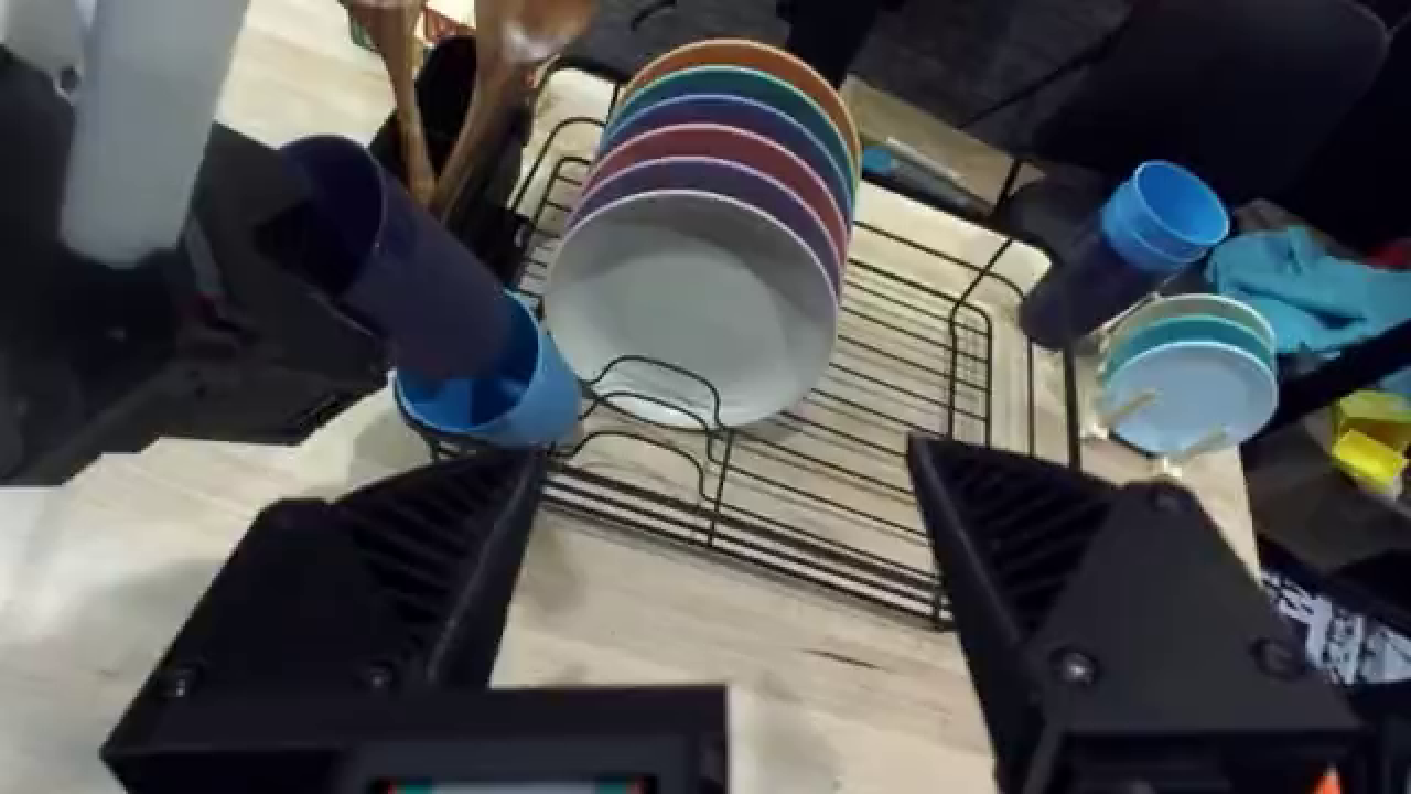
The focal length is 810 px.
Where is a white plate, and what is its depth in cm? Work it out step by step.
Location: (688, 283)
Opposite edges: (550, 274), (832, 345)
Size in pixels = sqrt((832 - 550)**2 + (345 - 274)**2) = 291 px
True size ~ 17.0 cm
Depth = focal length * true size / size in pixels = 810 * 17.0 / 291 = 47.3 cm
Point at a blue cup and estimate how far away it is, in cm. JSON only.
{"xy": [481, 404], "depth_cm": 41.9}
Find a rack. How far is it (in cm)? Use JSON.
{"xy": [777, 495], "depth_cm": 53.4}
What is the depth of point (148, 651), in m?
0.394
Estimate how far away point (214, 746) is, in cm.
10.1
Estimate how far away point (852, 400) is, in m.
0.590
